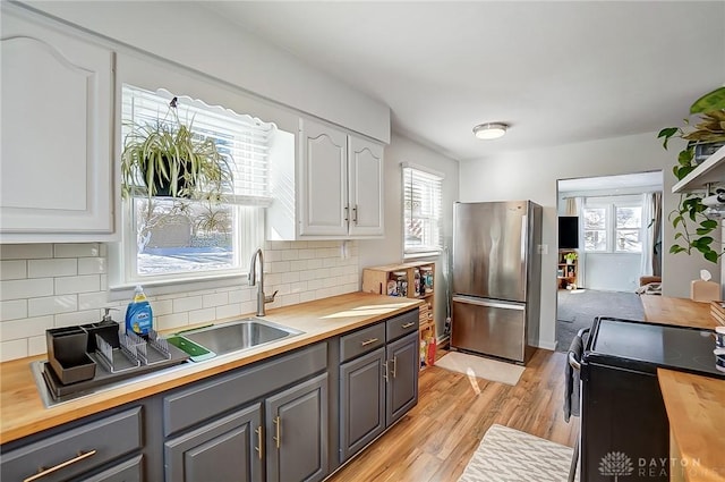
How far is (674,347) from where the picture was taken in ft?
4.84

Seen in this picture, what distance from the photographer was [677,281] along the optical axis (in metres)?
3.35

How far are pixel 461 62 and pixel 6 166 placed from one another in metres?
2.22

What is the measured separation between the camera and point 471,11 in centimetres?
162

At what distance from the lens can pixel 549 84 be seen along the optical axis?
2400 mm

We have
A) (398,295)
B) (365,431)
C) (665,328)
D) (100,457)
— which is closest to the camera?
(100,457)

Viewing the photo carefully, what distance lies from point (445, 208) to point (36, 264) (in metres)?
3.96

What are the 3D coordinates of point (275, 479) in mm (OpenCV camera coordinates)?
(-399, 1094, 1559)

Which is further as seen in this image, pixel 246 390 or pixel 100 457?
pixel 246 390

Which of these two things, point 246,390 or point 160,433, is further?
point 246,390

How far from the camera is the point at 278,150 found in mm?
2176

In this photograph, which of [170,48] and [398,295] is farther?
[398,295]

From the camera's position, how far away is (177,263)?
1859 millimetres

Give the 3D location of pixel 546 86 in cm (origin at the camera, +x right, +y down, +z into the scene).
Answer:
(133, -111, 244)

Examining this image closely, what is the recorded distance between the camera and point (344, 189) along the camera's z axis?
2.44 metres

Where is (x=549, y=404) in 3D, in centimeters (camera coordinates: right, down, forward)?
(158, 137, 285)

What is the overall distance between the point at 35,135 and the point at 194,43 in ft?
2.54

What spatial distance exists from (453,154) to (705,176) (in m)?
3.14

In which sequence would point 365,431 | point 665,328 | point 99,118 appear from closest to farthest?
point 99,118, point 665,328, point 365,431

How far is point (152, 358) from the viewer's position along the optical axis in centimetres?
132

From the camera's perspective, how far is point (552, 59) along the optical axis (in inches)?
81.0

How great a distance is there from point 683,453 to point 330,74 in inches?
94.2

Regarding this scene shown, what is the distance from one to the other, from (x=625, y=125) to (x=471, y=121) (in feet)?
4.97
